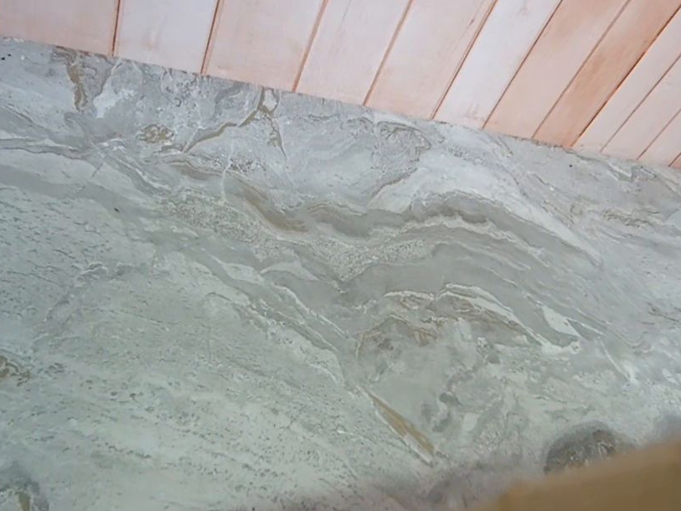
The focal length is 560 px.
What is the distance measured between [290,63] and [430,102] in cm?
14.7

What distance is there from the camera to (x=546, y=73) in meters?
0.560

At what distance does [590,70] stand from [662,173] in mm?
216

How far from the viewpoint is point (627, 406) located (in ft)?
1.346

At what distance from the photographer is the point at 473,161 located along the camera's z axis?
20.86 inches

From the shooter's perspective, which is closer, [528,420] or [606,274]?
[528,420]

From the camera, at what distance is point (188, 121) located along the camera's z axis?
40.0 centimetres

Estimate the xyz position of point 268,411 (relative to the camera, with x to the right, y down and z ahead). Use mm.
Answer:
(-38, 77, 291)

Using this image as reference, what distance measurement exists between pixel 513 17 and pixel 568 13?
0.058 m

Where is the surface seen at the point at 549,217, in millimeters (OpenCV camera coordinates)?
(196, -32, 528)

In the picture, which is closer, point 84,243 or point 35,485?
point 35,485

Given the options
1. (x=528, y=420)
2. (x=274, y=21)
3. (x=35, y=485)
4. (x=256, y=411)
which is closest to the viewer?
(x=35, y=485)

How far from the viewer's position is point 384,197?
441 millimetres

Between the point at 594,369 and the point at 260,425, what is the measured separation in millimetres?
270

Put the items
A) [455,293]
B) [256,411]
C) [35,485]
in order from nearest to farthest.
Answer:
1. [35,485]
2. [256,411]
3. [455,293]

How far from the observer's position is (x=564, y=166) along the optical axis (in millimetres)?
603

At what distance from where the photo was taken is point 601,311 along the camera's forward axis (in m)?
0.472

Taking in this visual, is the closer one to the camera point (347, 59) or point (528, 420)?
point (528, 420)

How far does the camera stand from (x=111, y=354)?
0.904ft

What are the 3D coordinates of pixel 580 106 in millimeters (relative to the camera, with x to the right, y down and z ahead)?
(257, -147, 609)

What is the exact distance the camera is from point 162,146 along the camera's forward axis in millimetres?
376

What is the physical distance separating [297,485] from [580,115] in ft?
1.667

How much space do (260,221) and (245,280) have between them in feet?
0.156
